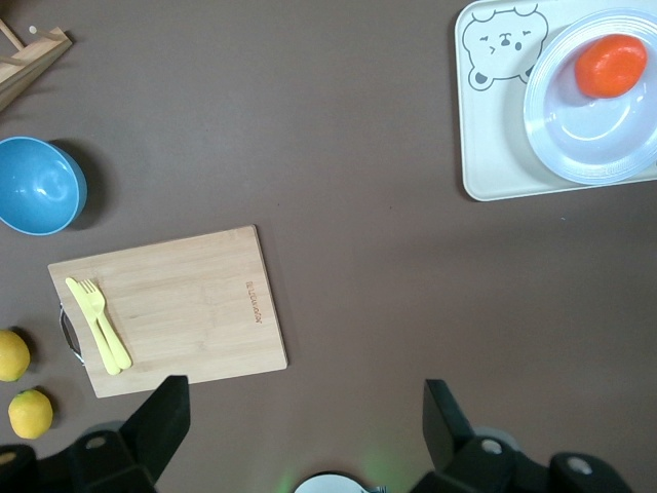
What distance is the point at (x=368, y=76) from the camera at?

approx. 0.554m

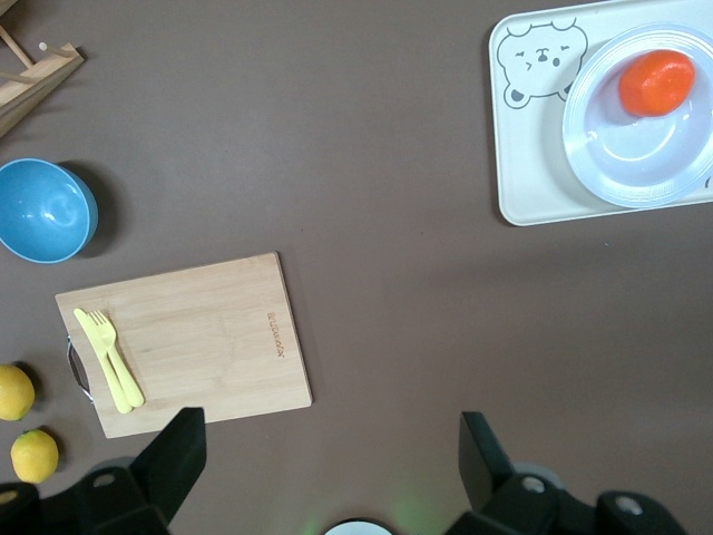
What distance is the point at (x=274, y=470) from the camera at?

approx. 0.692m

